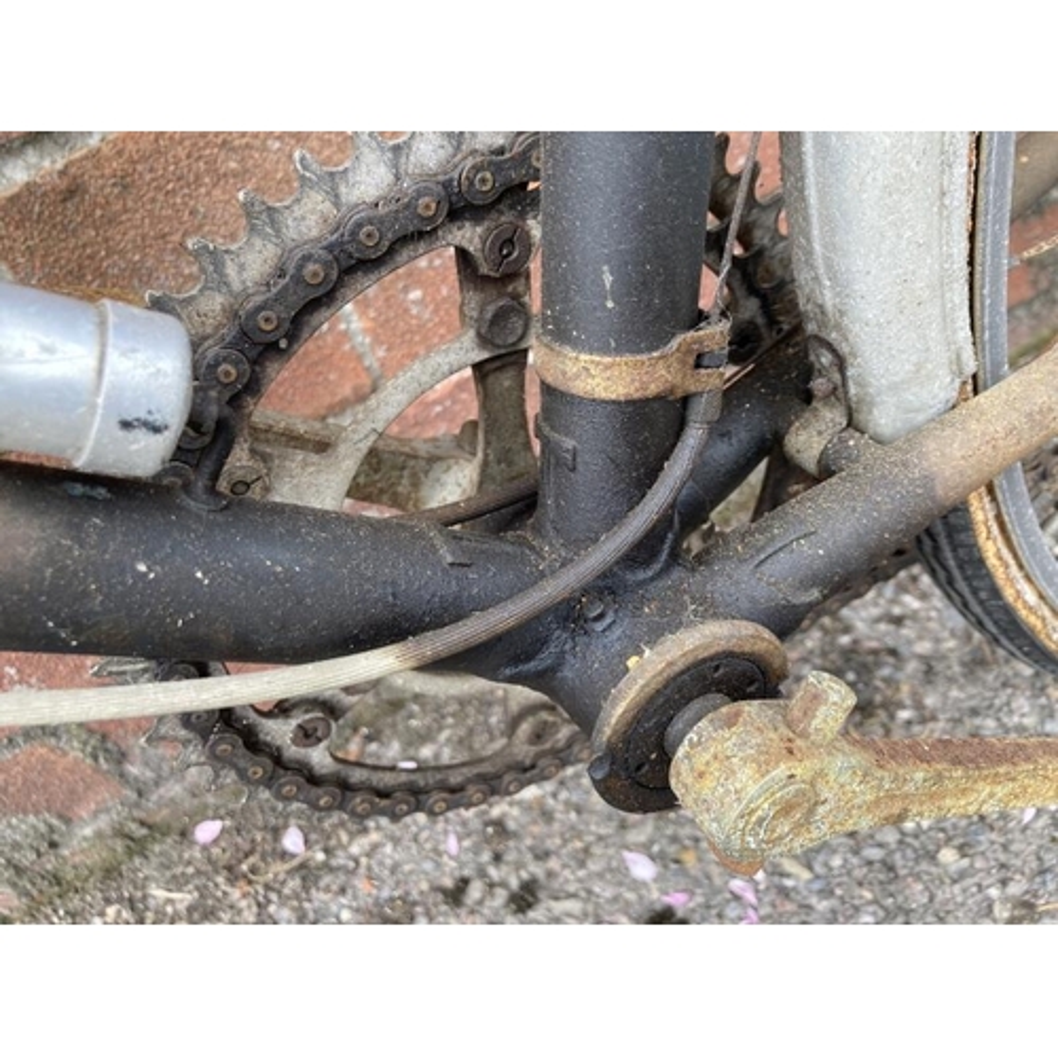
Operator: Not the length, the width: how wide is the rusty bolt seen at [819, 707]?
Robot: 1.0 centimeters
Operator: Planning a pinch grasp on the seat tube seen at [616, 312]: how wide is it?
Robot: 2.6 centimeters
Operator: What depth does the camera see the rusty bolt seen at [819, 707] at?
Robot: 34.9 centimeters
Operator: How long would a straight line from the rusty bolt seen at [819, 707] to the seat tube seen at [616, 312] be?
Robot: 7.7 centimeters
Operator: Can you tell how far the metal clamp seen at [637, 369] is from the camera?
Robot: 34.7 centimeters
